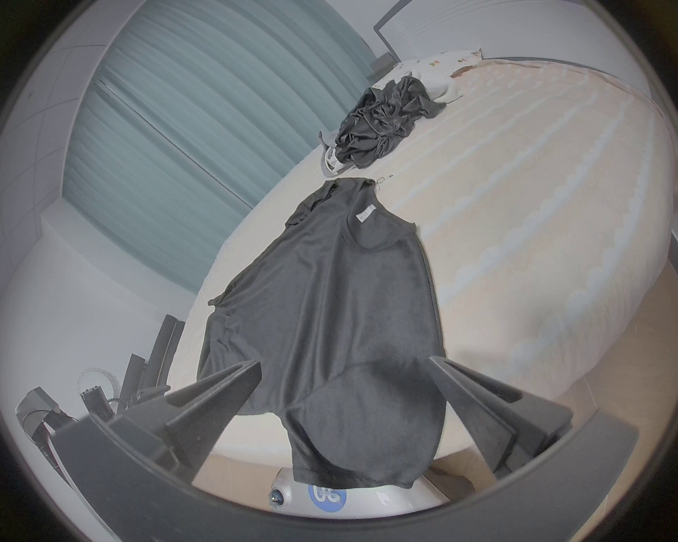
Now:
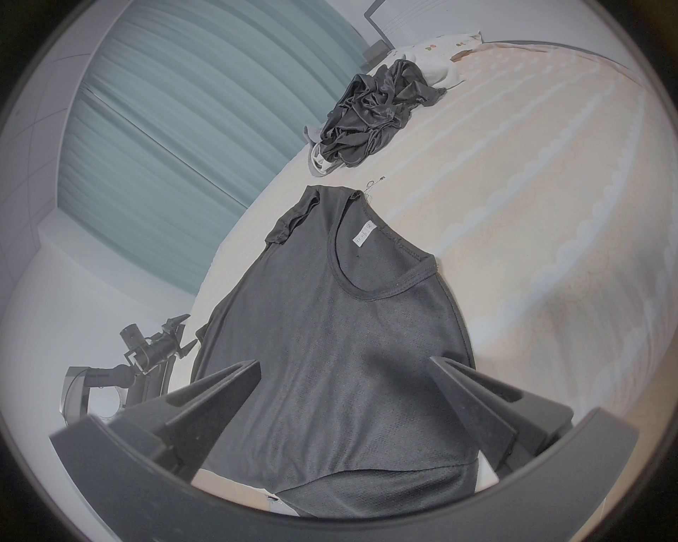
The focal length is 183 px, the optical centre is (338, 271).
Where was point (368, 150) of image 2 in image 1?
[377, 155]
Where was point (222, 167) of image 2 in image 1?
[231, 167]
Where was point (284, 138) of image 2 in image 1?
[292, 143]
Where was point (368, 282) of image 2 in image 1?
[380, 251]
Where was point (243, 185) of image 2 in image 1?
[250, 186]
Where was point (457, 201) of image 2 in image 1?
[449, 191]
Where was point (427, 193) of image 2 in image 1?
[426, 187]
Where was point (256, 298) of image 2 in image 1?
[274, 279]
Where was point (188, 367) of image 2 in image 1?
[192, 355]
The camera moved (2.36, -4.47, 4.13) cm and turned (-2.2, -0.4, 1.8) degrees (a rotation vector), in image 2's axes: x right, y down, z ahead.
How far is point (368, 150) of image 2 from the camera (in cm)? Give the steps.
Match in image 1: (377, 155)
Lens distortion: too large to triangulate
Estimated depth ~ 31.7 cm
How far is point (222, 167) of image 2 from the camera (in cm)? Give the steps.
Match in image 1: (231, 167)
Lens distortion: too large to triangulate
Estimated depth ~ 126.1 cm
